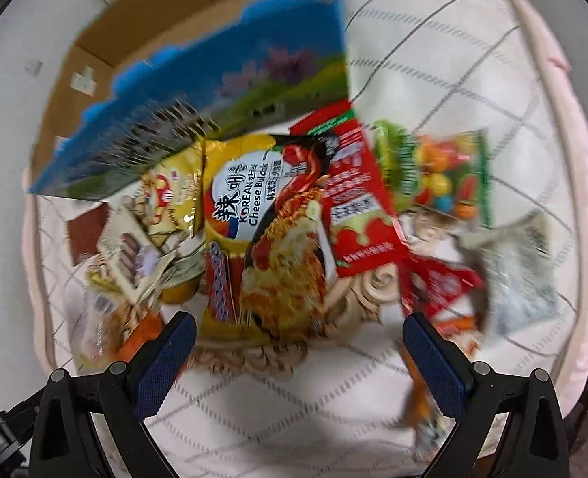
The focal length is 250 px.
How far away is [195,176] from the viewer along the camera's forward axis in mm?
212

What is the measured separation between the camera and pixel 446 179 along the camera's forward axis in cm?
16.3

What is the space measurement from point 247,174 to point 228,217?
1.53 inches

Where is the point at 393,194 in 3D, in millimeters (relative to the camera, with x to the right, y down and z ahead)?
(75, -34, 179)

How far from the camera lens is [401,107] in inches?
6.59

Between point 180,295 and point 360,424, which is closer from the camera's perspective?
point 360,424

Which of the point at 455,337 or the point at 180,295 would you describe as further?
the point at 180,295

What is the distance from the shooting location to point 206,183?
8.16 inches

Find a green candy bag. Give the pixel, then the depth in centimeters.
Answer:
(438, 174), 16.5 centimeters

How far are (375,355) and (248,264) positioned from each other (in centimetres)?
12.1

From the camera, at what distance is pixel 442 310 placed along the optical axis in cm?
16.3

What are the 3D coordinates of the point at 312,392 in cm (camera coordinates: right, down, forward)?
(1.3, 11.6, 16.5)

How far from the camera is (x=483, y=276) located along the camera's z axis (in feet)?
0.518

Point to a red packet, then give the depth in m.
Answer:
[357,198], 0.183 m

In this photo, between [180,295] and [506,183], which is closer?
[506,183]

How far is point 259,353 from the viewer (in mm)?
186

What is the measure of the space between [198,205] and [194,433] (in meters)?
0.215

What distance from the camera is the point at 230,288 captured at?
0.647 ft

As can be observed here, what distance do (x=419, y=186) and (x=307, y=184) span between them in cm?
8.7

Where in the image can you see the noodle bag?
(272, 235)
